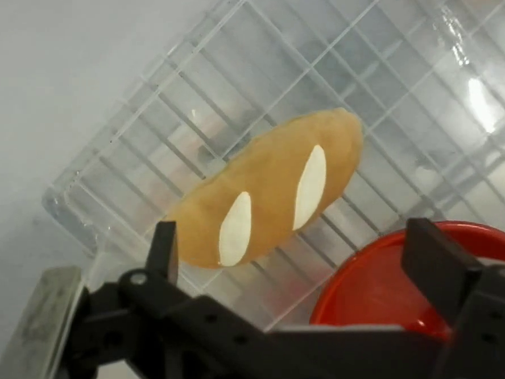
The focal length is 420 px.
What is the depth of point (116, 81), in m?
0.281
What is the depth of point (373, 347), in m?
0.090
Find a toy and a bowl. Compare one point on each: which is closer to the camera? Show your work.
Toy: pixel (272, 191), depth ≈ 24.0 cm
Bowl: pixel (375, 288), depth ≈ 29.6 cm
Depths: 24.0 < 29.6
Closer: toy
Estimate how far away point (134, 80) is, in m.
0.281
